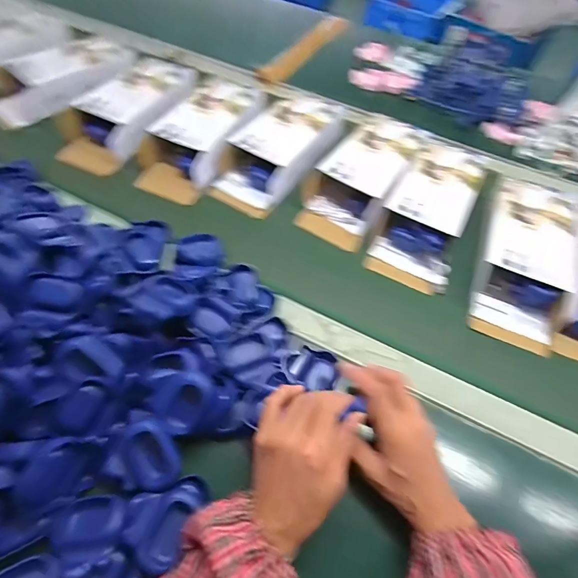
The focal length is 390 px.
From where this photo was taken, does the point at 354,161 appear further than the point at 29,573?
Yes

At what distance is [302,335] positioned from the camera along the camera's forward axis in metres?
0.446

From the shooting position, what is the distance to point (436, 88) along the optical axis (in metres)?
0.746

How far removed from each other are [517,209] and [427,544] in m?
0.436

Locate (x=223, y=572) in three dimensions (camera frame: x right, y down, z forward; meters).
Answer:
(-0.046, 0.199, 0.270)

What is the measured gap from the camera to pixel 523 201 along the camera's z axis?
0.538 metres

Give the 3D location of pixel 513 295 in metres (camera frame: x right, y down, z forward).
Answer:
(0.282, 0.008, 0.484)

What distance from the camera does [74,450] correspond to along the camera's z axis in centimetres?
33.3

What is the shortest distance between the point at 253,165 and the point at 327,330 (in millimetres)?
278

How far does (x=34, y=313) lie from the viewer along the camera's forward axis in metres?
0.372

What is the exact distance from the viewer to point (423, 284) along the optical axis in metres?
0.506

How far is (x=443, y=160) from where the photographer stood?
570 millimetres

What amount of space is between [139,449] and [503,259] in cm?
46.0

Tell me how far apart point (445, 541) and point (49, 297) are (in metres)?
0.418

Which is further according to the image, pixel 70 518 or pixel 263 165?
pixel 263 165

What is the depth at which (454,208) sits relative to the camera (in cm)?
52.9

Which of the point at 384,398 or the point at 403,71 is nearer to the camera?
the point at 384,398

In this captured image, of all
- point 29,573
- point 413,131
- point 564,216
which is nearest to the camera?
point 29,573

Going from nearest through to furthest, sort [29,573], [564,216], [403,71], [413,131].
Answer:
[29,573], [564,216], [413,131], [403,71]

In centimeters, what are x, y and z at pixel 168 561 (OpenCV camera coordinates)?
(-9.8, 22.1, 31.2)

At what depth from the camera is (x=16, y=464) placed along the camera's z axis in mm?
321

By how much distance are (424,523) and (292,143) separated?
1.629 feet

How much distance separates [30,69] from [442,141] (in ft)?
2.180
